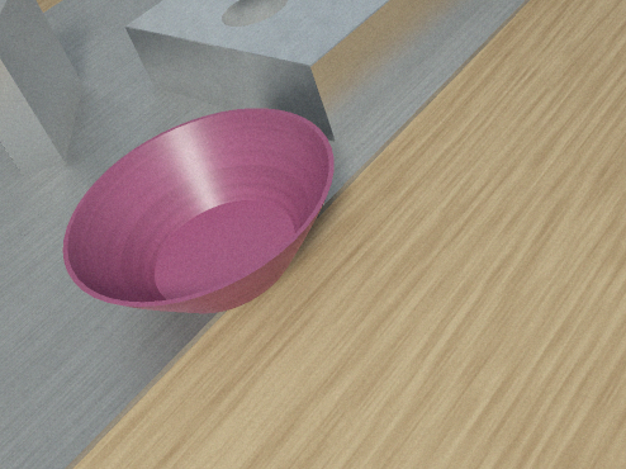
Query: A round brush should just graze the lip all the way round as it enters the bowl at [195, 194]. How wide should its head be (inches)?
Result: ~4.2 inches
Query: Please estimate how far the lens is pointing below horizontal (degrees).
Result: ~41 deg
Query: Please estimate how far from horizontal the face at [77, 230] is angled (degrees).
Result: ~56 deg
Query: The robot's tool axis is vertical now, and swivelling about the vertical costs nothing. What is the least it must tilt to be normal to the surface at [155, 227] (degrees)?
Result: ~53 deg
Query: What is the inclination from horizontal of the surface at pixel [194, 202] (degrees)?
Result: ~53 deg
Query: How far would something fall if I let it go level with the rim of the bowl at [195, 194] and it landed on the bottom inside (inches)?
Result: ~1.2 inches
